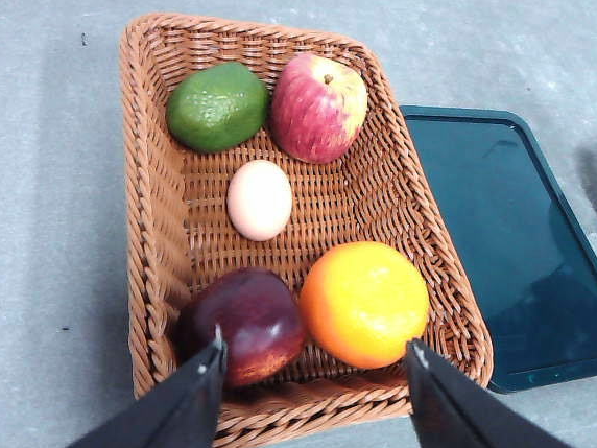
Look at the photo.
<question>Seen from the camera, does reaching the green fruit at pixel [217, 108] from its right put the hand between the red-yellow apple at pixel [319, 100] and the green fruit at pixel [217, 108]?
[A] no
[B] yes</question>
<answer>[B]</answer>
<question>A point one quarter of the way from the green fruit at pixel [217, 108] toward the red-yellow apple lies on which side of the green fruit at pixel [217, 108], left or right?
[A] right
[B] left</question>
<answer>[A]</answer>
